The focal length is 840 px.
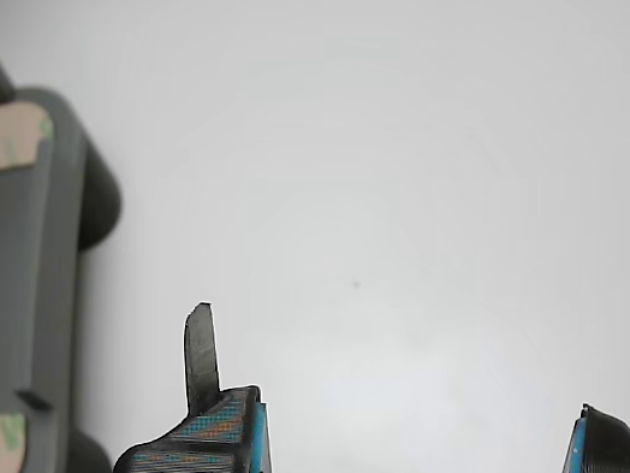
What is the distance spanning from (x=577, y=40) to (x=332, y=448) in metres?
0.198

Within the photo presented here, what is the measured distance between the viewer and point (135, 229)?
32.5 cm

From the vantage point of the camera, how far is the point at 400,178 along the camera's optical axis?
0.316 meters

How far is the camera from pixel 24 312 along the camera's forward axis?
0.239 metres

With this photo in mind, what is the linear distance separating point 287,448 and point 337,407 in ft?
0.073

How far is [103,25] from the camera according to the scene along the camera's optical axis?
380 millimetres

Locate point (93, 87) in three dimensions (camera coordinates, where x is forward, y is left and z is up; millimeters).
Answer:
(362, 102, 69)

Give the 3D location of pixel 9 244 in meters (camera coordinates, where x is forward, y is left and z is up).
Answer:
(0.274, 0.108, -0.002)

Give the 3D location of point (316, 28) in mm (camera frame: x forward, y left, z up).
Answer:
(354, 0, 91)

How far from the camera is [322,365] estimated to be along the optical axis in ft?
0.947

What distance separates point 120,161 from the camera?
34.0cm

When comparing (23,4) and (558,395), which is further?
(23,4)

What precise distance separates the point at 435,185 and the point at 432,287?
41 mm

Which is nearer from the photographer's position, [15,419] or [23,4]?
[15,419]

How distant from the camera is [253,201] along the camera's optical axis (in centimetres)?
32.1

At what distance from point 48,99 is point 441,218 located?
157mm

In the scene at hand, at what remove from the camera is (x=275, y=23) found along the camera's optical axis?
0.360m

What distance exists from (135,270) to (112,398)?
0.171 feet

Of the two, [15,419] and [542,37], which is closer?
[15,419]

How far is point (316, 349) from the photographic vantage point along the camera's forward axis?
29.1cm

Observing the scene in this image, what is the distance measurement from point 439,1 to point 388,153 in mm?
82
